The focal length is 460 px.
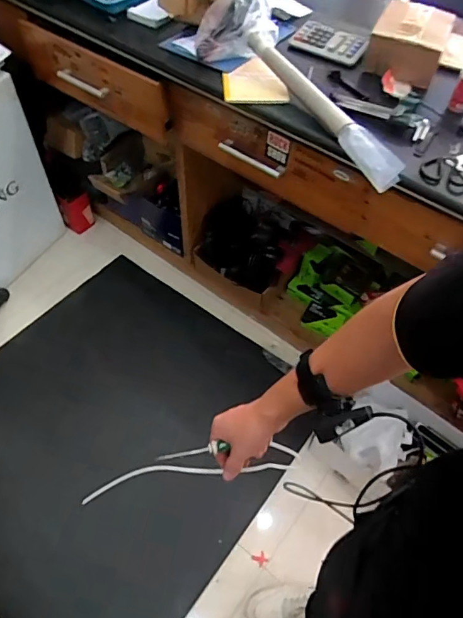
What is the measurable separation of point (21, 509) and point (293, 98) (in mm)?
1367

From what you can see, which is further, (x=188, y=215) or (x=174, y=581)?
(x=188, y=215)

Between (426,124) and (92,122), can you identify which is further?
(92,122)

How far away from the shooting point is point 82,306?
1734 mm

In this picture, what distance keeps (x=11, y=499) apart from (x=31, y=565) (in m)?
0.209

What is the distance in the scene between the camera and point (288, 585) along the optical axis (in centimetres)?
127.9

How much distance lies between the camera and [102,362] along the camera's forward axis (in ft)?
5.604

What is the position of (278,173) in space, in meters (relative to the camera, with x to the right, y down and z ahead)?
(0.115, -0.328, 1.110)

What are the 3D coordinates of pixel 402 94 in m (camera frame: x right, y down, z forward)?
(0.409, -0.514, 1.084)

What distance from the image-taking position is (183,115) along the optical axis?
48.13 inches

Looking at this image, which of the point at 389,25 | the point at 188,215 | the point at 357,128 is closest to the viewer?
the point at 357,128

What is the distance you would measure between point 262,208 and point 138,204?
45.1 centimetres

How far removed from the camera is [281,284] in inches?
63.51

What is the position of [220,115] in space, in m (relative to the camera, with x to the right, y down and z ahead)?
(-0.026, -0.478, 1.134)

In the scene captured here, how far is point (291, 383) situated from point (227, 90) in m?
0.744

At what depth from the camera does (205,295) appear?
1.788 m

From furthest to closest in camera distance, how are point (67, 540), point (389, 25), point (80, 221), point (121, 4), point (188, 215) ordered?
point (80, 221)
point (188, 215)
point (67, 540)
point (121, 4)
point (389, 25)

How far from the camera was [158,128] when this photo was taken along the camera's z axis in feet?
4.301

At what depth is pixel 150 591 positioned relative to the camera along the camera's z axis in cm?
132.3

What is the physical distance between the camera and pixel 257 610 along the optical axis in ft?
3.870

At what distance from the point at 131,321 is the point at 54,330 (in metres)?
0.271

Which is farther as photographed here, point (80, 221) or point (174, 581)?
point (80, 221)

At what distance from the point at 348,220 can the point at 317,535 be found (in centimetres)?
87.4
